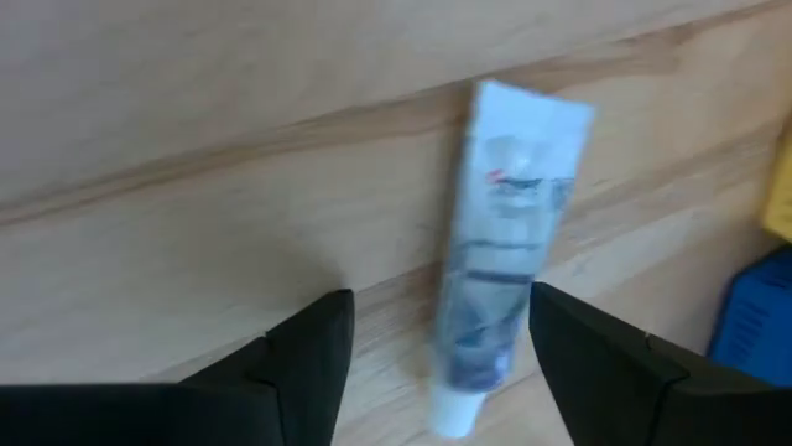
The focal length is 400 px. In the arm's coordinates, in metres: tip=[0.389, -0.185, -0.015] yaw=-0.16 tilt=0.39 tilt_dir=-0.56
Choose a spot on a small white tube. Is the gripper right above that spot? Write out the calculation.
Small white tube: at (503, 248)
Where the gripper would land: (436, 297)
Gap right in the image ≈ 0.012 m
Gap up in the image ≈ 0.018 m
Image right, in the arm's axes = (cos(yaw), sin(yaw)) = (cos(-0.16), sin(-0.16)) = (0.987, -0.159)
Image up, in the arm's axes = (-sin(yaw), cos(yaw)) = (0.159, 0.987)
Move = gap right · image right + gap up · image up = 0.012 · (0.987, -0.159) + 0.018 · (0.159, 0.987) = (0.015, 0.016) m
Target = tip + move = (0.389, -0.185) + (0.015, 0.016) = (0.404, -0.169) m
Length of the move = √(0.015² + 0.016²) = 0.022 m
Lined up (within 0.02 m)? 0.022 ≥ 0.02, so no
